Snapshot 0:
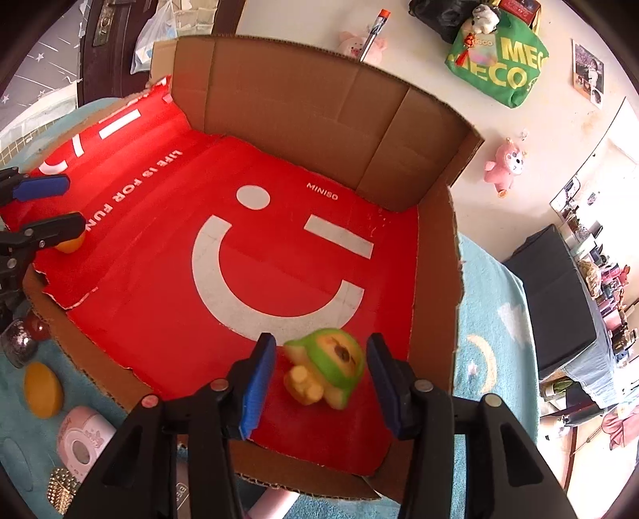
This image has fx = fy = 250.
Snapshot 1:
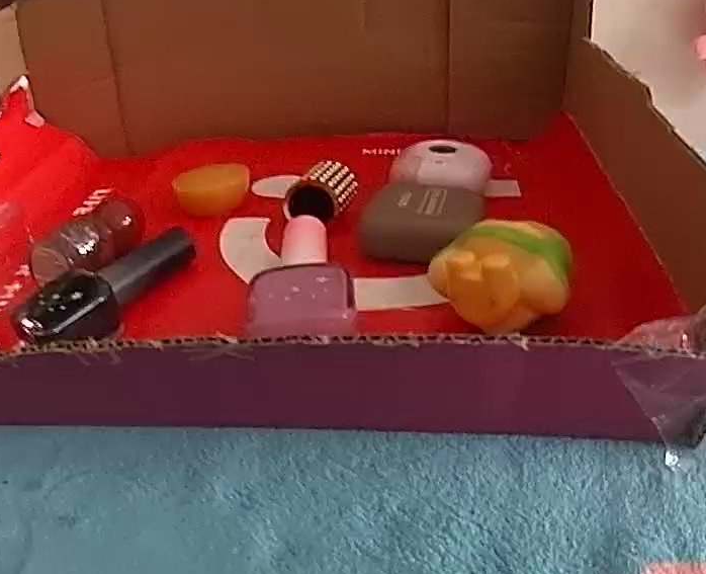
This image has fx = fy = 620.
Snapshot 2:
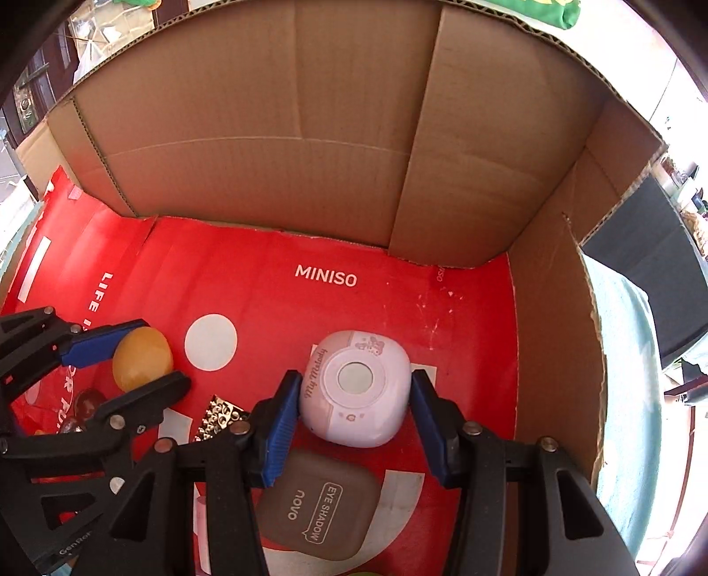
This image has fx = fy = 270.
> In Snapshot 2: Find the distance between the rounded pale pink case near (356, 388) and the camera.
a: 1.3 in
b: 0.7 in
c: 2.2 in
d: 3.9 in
d: 3.9 in
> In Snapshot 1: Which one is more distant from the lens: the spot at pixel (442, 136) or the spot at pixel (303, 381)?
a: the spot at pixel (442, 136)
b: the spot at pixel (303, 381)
a: the spot at pixel (442, 136)
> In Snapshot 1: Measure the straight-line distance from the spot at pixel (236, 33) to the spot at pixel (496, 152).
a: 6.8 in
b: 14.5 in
a: 6.8 in
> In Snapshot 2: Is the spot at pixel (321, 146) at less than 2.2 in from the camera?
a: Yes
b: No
b: No
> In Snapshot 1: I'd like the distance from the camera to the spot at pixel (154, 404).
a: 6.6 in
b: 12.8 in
a: 6.6 in
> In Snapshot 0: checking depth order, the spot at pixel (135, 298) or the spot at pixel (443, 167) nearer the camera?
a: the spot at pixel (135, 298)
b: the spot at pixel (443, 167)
a: the spot at pixel (135, 298)
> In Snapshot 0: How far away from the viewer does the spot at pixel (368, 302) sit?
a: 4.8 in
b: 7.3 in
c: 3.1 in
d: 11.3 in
b: 7.3 in
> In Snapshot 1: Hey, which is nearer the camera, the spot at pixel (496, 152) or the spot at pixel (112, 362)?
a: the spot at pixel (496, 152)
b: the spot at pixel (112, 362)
b: the spot at pixel (112, 362)
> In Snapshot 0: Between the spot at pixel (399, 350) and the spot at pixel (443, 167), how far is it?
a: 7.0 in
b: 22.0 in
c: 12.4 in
a: 7.0 in
